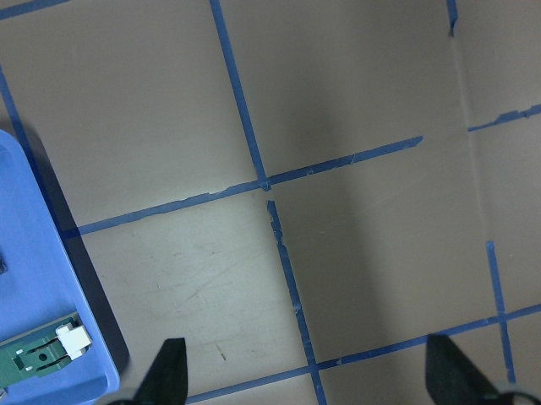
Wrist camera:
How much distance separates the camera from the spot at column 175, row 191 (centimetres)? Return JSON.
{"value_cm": 44.0}
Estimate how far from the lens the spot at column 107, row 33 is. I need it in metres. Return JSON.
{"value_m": 0.408}
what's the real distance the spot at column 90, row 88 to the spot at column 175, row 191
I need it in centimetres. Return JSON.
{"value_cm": 14.1}
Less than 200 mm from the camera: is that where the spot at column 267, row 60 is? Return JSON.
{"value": false}
